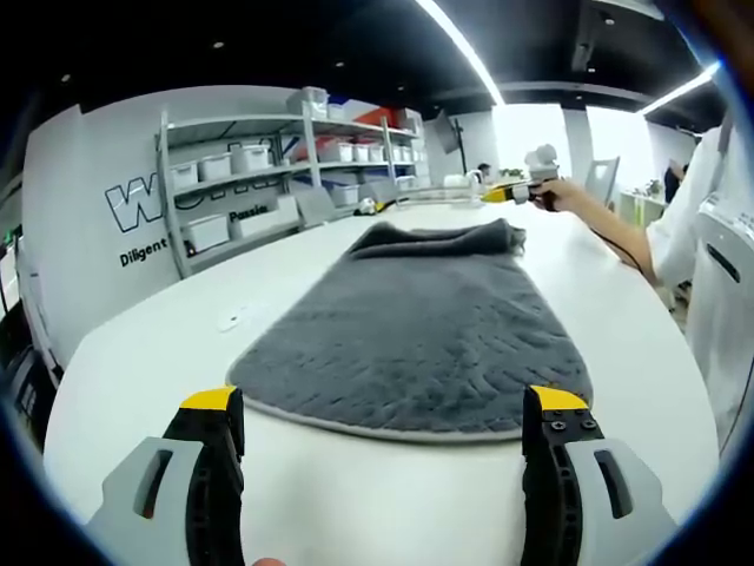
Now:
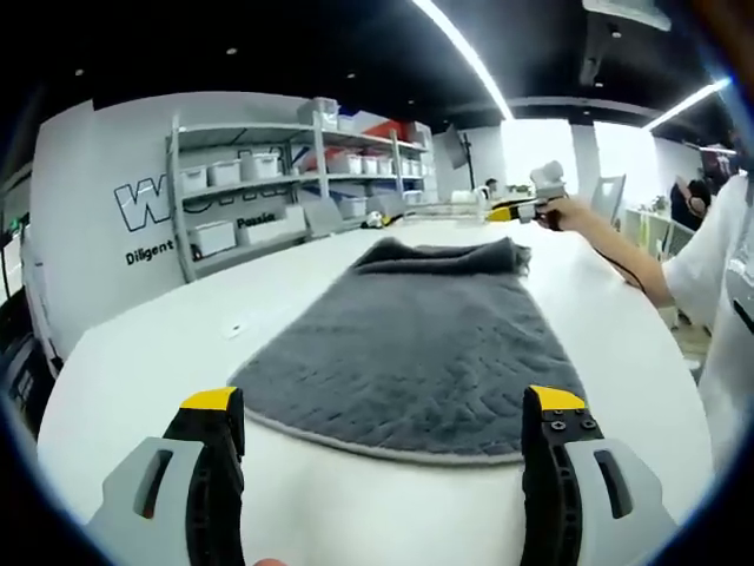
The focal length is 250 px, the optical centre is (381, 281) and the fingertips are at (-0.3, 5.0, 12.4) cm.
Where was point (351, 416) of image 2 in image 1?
[353, 399]
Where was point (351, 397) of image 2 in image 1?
[351, 381]
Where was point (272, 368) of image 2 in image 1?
[271, 356]
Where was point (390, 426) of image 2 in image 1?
[393, 407]
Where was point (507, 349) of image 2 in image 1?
[505, 326]
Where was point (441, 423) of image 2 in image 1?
[443, 402]
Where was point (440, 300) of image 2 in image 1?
[436, 281]
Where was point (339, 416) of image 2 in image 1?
[341, 400]
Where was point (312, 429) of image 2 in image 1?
[314, 414]
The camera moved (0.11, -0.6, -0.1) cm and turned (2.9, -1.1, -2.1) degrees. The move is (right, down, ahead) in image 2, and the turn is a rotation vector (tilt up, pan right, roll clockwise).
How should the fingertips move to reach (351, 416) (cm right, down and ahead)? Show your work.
Match in image 1: (353, 399)
Lens distortion: too large to triangulate
Depth by eye ≈ 16.5 cm
Right of the camera ≈ -2.2 cm
Down from the camera ≈ 10.0 cm
From the fingertips = (right, down, depth) − fingertips = (-2.2, 10.0, 16.5) − (-0.3, 5.0, 12.4) = (-1.9, 5.0, 4.1) cm
Between the fingers? no
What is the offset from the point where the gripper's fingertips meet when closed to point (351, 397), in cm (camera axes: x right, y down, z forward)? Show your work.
Match in image 1: (351, 381)
Lens distortion: small
Without the rotation = (351, 381) rotated by (-2.9, 1.1, 2.1) degrees = (351, 395)
Disparity in y = 395 − 397 = -2 px, too small to triangulate
Depth by eye ≈ 18.5 cm
Right of the camera ≈ -2.4 cm
Down from the camera ≈ 9.4 cm
From the fingertips = (right, down, depth) − fingertips = (-2.4, 9.4, 18.5) − (-0.3, 5.0, 12.4) = (-2.1, 4.4, 6.1) cm
Between the fingers? no
